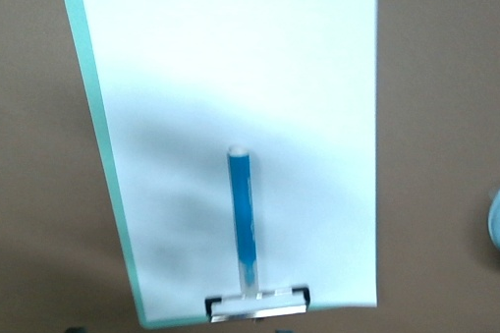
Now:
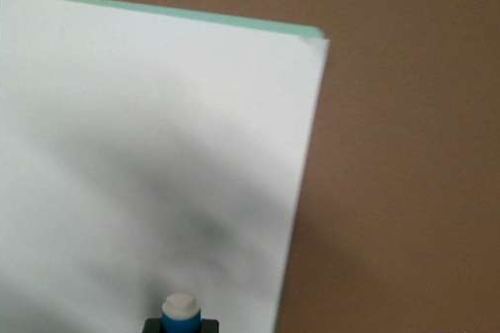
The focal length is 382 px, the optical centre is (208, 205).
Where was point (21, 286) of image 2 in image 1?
[154, 225]
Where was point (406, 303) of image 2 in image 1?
[490, 150]
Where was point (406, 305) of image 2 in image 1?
[491, 153]
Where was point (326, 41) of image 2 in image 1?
out of view
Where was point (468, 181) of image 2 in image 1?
out of view
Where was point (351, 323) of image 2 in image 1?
[443, 182]
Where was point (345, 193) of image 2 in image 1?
[414, 65]
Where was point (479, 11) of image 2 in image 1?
out of view
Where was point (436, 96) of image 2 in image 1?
out of view
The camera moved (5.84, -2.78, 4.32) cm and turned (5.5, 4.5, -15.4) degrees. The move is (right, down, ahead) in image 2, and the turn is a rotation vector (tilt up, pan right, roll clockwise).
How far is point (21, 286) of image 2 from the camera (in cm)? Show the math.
In image 1: (154, 225)
Lens distortion: small
Corrected for the turn = (154, 225) rotated by (-5.5, -4.5, 15.4) degrees = (114, 243)
Shift in x = 114 - 21 = 93 px
Pixels from centre = 114 - 208 = -94 px
Depth = (focal length * move right - pixels from centre * move ahead) / shift = (382 * 5.84 - (-94) * 4.32) / 93 = (2230.88 - (-406.08)) / 93 = 2636.96 / 93 = 28.4 cm
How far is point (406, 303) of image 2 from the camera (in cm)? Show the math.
In image 1: (490, 150)
Lens distortion: small
Corrected for the turn = (490, 150) rotated by (-5.5, -4.5, 15.4) degrees = (446, 257)
Shift in y = 257 - 303 = -46 px
Pixels from centre = 257 - 205 = 52 px
Depth = (focal length * move down - pixels from centre * move ahead) / shift = (382 * (-2.78) - 52 * 4.32) / (-46) = (-1061.96 - 224.64) / (-46) = -1286.6 / (-46) = 28.0 cm
